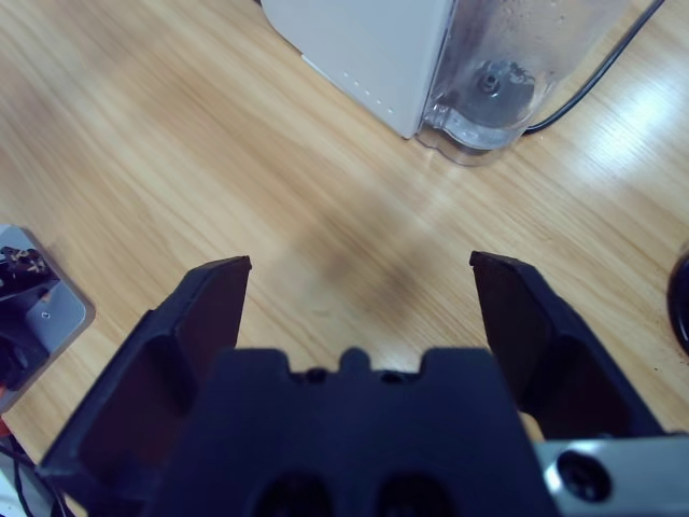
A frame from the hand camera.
| closer to camera (the point at column 526, row 21 vs the point at column 640, row 27) | the point at column 526, row 21 |
| depth reading for the point at column 447, row 115 | 23 cm |
| the point at column 507, row 86/the point at column 251, row 153 closer to camera | the point at column 507, row 86 |
